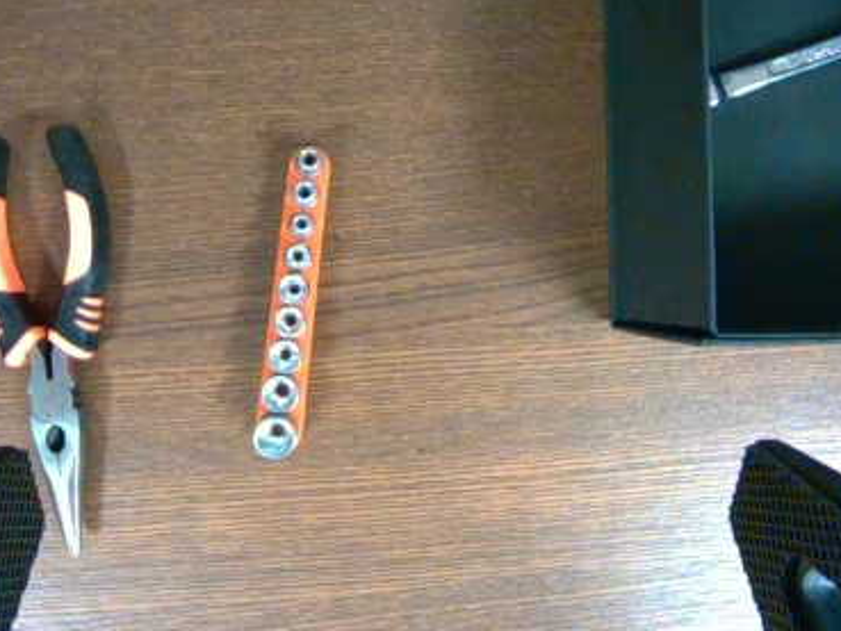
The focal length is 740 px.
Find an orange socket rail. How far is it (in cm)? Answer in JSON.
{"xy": [306, 197], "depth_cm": 29.5}
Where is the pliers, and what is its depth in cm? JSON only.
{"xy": [37, 345], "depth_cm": 28.3}
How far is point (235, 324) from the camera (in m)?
0.301
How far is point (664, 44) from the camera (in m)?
0.261
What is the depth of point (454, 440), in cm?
30.1
